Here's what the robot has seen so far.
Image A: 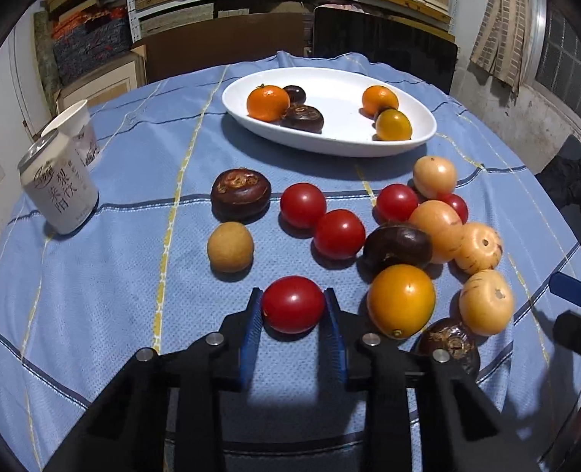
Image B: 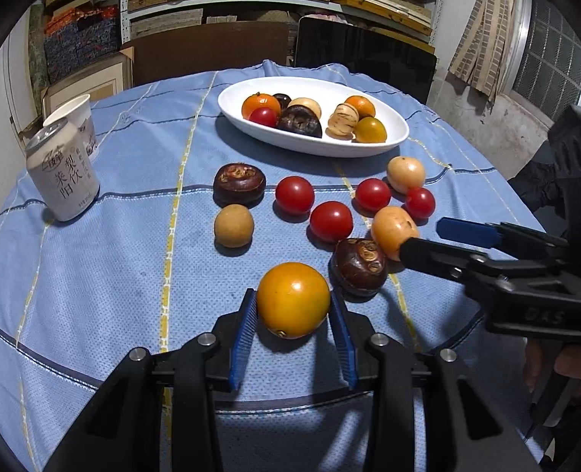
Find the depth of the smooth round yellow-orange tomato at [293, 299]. That's 10.3 centimeters.
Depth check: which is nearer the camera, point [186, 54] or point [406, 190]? Point [406, 190] is in front.
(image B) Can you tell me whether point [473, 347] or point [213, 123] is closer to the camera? Point [473, 347].
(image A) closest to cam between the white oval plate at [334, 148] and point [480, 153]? Closer: the white oval plate at [334, 148]
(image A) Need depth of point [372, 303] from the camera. Looks like 10.7 centimeters.
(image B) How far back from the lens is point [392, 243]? About 15.0 centimeters from the camera.
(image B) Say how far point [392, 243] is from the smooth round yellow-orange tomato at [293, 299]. ~8.6 centimeters
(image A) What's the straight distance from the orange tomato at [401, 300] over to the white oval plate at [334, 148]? Looks like 12.8 centimeters.
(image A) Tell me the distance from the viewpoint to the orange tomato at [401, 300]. 9.7 centimeters from the camera.
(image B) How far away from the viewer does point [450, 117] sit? Point [450, 117] sits about 121.7 centimeters away.
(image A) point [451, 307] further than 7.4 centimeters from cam yes
